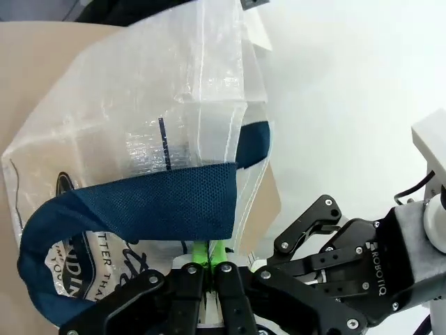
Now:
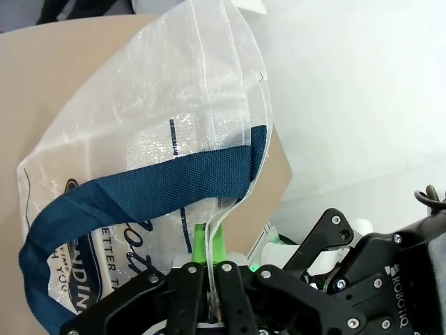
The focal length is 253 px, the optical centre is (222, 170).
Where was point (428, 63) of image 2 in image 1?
[423, 109]
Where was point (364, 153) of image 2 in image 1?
[354, 194]
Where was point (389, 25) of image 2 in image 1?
[389, 71]
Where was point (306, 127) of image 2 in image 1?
[300, 165]
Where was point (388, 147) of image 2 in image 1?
[378, 190]
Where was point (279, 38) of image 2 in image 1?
[282, 76]
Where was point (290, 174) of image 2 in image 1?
[280, 208]
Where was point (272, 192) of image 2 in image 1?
[261, 224]
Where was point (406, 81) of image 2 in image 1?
[401, 126]
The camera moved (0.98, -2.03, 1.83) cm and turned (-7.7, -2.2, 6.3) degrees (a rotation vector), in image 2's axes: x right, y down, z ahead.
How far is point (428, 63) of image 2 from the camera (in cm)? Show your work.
Match in image 1: (423, 109)
Lens distortion: too large to triangulate
Estimated depth ≈ 69.0 cm
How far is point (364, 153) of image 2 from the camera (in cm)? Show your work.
Match in image 1: (354, 194)
Lens distortion: too large to triangulate
Estimated depth ≈ 103.2 cm
